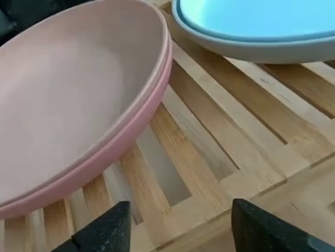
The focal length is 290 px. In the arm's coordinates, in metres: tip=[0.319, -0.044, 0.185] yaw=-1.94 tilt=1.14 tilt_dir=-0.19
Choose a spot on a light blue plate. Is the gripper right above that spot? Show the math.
Light blue plate: pixel (293, 22)
Spot straight below the gripper: (199, 245)
Offset right in the picture: about 0.081 m
Offset up in the picture: about 0.134 m
Picture right, in the arm's axes = (cos(yaw), sin(yaw)) = (cos(-1.94), sin(-1.94)) = (-0.361, -0.933)
Picture up, in the arm's axes = (-sin(yaw), cos(yaw)) = (0.933, -0.361)
Move = offset right * picture right + offset up * picture up = 0.081 * (-0.361, -0.933) + 0.134 * (0.933, -0.361) = (0.096, -0.124) m
Goal = tip + move = (0.319, -0.044) + (0.096, -0.124) = (0.415, -0.168) m
Length of the move = sqrt(0.096^2 + (-0.124)^2) = 0.157 m
Lined up (within 0.02 m)? 0.157 >= 0.02, so no
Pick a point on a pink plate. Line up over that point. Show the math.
Pink plate: pixel (42, 118)
Spot straight below the gripper: (199, 245)
Offset right in the picture: about -0.099 m
Offset up in the picture: about 0.107 m
Picture right, in the arm's axes = (cos(yaw), sin(yaw)) = (cos(-1.94), sin(-1.94)) = (-0.361, -0.933)
Picture up, in the arm's axes = (-sin(yaw), cos(yaw)) = (0.933, -0.361)
Move = offset right * picture right + offset up * picture up = -0.099 * (-0.361, -0.933) + 0.107 * (0.933, -0.361) = (0.136, 0.054) m
Goal = tip + move = (0.319, -0.044) + (0.136, 0.054) = (0.455, 0.010) m
Length of the move = sqrt(0.136^2 + 0.054^2) = 0.146 m
Already lined up (within 0.02 m)? 0.146 >= 0.02, so no
